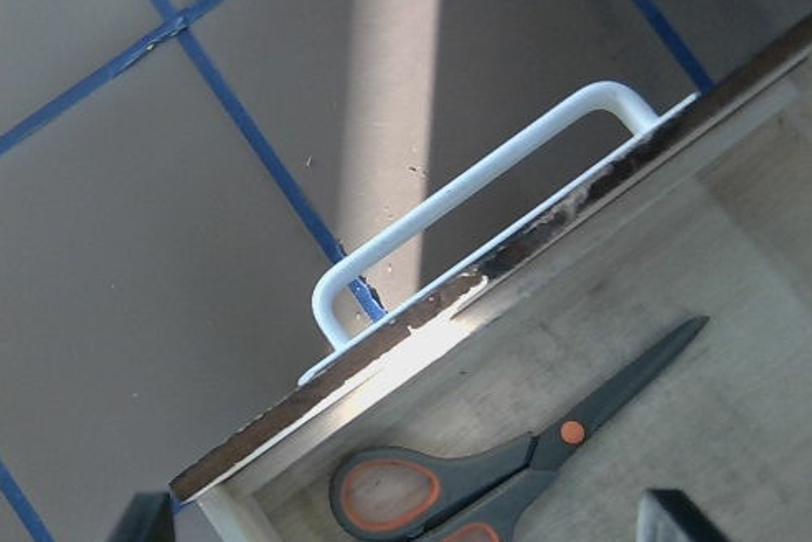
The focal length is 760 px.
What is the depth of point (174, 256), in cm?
44.9
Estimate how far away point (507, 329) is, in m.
0.33
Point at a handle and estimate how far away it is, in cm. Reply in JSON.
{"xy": [614, 98], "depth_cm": 31.9}
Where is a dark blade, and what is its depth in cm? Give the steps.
Location: (593, 412)
Opposite edges: (533, 464), (696, 317)
Apparent span = sqrt((696 - 533)**2 + (464 - 317)**2) = 219 px
Physical span ~ 9.4 cm
Distance = focal length * physical span / apparent span = 760 * 9.4 / 219 = 32.6 cm
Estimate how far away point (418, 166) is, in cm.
45.4
